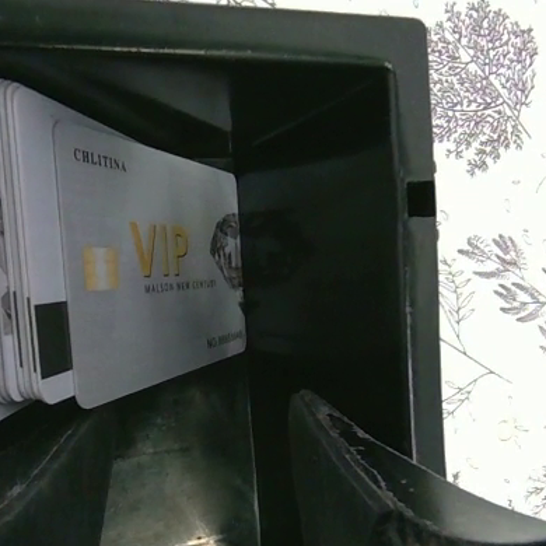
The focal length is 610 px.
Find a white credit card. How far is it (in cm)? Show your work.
Pixel: (147, 203)
Endpoints: (143, 146), (162, 380)
Size in pixels = √((162 − 143)² + (380 − 146)²) = 235 px
Real size ≈ 5.3 cm
Depth = focal length × real size ÷ size in pixels = 610 × 5.3 ÷ 235 = 13.8 cm
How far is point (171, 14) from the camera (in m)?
0.101
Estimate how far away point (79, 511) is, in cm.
10.6
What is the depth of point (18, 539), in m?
0.074
